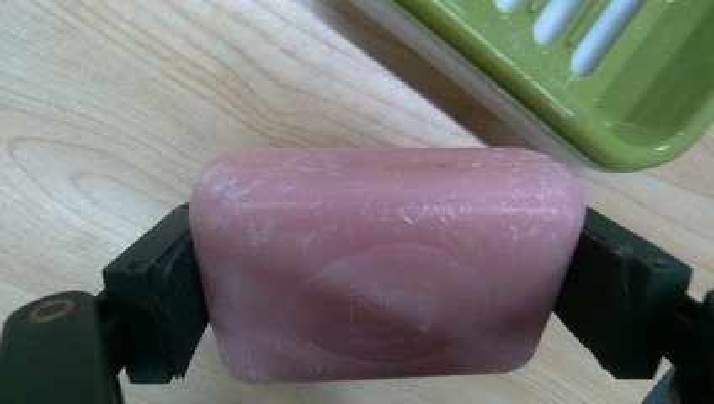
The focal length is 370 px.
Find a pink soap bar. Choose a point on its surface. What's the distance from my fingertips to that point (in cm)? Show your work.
Where the fingertips would meet: pixel (385, 223), depth ≈ 11.2 cm
Pink soap bar: pixel (383, 256), depth ≈ 6.3 cm
Ahead = object depth − fingertip depth = 6.3 − 11.2 = -4.9 cm
Right of the fingertips ≈ -0.4 cm
Down from the fingertips ≈ 0.3 cm
Total distance = √(ahead² + right² + down²) = √((-4.9)² + (-0.4)² + 0.3²) = 4.9 cm
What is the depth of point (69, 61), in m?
0.116
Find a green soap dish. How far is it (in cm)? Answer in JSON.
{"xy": [588, 69], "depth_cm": 12.6}
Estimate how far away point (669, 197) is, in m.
0.144
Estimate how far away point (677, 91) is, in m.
0.110
